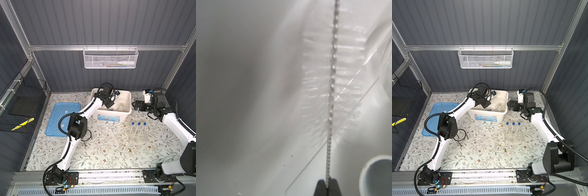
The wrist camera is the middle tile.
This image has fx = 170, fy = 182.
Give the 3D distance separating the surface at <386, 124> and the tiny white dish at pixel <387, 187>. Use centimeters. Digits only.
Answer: 5.6
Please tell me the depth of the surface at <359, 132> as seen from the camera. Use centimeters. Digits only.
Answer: 17.2
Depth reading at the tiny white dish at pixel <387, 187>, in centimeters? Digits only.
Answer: 12.8
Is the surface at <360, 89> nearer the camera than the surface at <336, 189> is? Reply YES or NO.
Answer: NO
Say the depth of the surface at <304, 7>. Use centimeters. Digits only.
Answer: 8.1
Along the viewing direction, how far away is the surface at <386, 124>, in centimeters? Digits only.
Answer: 16.1
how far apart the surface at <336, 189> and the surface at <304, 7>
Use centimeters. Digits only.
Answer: 8.4
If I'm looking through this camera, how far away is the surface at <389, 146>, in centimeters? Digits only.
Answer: 15.8
